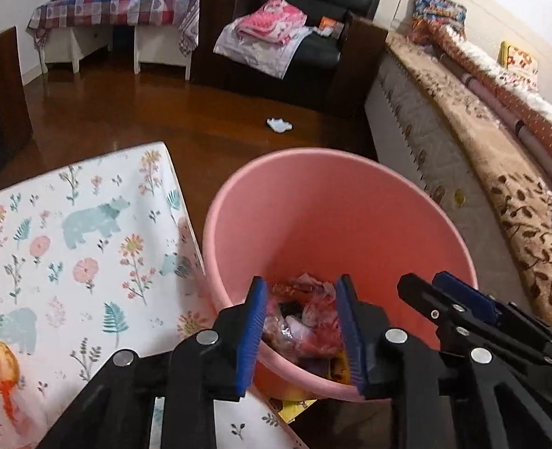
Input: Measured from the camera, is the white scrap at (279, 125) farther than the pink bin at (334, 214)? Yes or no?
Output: Yes
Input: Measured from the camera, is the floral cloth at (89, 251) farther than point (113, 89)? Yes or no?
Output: No
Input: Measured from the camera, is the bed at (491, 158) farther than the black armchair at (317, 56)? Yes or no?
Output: No
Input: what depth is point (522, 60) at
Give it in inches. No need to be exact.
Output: 46 inches
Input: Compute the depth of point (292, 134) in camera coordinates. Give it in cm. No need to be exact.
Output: 121 centimetres
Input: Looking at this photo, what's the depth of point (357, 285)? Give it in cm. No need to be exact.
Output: 36 centimetres
